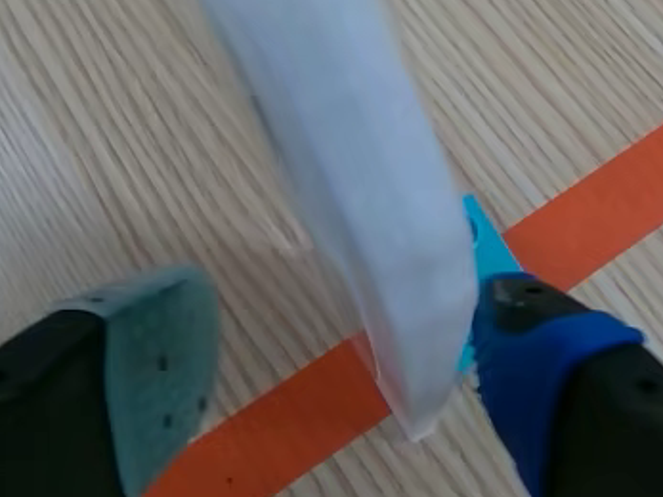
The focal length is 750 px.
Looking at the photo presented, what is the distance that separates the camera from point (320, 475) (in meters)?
0.162

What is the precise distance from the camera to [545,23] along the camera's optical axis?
186 mm

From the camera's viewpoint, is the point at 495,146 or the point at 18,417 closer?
the point at 18,417

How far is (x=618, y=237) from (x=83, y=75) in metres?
0.141

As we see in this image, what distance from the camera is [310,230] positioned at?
179mm

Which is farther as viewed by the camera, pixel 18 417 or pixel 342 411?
pixel 342 411

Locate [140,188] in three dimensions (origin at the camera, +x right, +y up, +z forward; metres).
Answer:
(-0.046, 0.015, 0.189)

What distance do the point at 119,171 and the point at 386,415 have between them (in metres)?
0.090

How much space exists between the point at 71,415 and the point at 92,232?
8.7cm

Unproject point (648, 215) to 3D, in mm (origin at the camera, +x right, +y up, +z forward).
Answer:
(74, 8, 167)

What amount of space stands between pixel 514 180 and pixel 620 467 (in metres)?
0.095

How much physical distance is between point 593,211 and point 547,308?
0.064 meters

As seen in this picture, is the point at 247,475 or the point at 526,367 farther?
the point at 247,475

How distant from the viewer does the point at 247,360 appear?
0.565ft

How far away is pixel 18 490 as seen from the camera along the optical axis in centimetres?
9.8

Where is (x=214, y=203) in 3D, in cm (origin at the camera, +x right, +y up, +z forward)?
(-2.8, 1.1, 18.5)

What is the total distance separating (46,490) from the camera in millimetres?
103

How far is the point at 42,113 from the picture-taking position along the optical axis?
0.200 m

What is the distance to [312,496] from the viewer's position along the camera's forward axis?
0.161m

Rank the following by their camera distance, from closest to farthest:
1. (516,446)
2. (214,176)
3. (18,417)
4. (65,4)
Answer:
(18,417) → (516,446) → (214,176) → (65,4)

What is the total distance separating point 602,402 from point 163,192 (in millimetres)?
125

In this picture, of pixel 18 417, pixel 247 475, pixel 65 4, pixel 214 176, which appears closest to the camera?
pixel 18 417

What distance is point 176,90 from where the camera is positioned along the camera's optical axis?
0.196 metres
